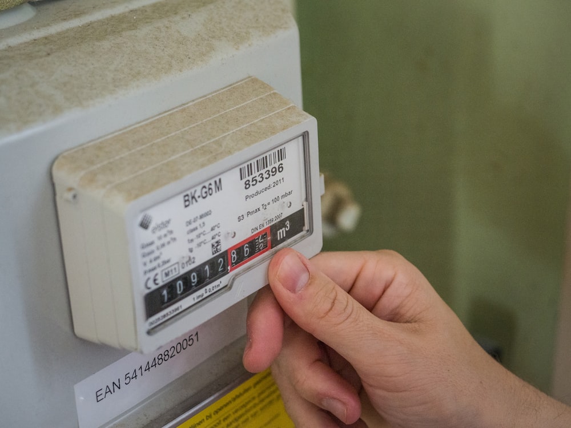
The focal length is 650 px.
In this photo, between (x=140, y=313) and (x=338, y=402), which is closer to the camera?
(x=140, y=313)

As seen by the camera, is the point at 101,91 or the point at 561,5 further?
the point at 561,5

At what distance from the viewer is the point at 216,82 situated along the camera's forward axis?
0.44 metres

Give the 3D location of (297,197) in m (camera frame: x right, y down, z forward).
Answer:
(0.01, -0.01, 0.44)

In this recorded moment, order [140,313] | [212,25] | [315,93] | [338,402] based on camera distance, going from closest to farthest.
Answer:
[140,313] → [212,25] → [338,402] → [315,93]

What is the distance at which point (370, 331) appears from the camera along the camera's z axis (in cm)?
50

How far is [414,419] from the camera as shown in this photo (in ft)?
1.83

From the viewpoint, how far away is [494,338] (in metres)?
0.76

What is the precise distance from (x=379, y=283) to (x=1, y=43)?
0.37m

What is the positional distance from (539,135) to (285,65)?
0.29 metres

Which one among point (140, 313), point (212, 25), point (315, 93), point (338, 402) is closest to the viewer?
point (140, 313)

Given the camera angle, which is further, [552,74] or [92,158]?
[552,74]

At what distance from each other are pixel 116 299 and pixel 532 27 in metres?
0.46

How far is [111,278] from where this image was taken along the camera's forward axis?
354mm

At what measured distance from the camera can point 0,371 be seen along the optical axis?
38 cm

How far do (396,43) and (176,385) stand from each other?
43 cm

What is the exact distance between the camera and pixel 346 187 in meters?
0.82

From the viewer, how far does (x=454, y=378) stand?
0.55 metres

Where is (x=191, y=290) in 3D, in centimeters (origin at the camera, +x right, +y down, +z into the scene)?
(-6, 4, 38)

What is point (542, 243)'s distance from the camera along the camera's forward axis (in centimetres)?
68

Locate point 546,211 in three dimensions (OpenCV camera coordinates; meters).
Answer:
(0.26, 0.00, 0.66)

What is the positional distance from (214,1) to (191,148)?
0.16 m

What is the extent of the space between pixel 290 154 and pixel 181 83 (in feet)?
0.28
